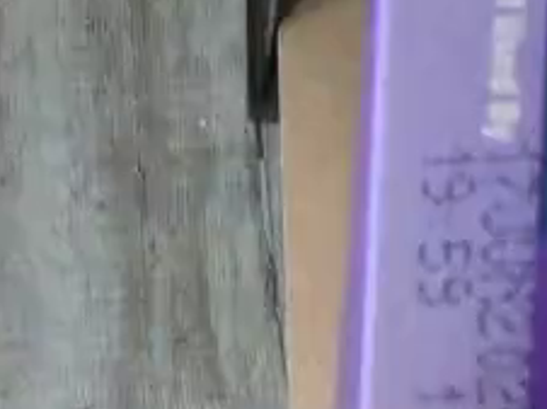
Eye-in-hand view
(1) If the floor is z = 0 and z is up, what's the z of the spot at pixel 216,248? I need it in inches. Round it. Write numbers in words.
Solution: Zero inches.
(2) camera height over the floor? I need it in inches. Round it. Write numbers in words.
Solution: Fifteen inches.
